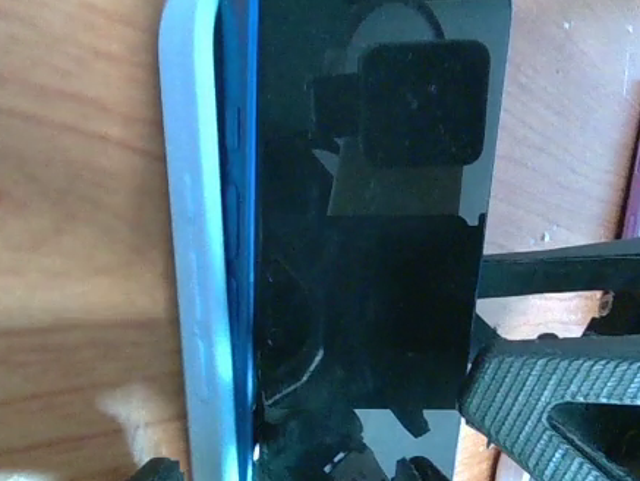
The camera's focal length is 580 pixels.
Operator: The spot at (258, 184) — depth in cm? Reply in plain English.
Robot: Roughly 8.5cm from the viewpoint.
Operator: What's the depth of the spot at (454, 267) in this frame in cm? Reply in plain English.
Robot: 11.1cm from the camera.
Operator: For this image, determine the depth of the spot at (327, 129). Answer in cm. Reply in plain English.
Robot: Close to 9.0cm.
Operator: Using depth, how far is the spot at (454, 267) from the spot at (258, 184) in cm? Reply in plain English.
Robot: roughly 4.5cm
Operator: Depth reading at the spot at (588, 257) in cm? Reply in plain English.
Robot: Its depth is about 15.3cm.
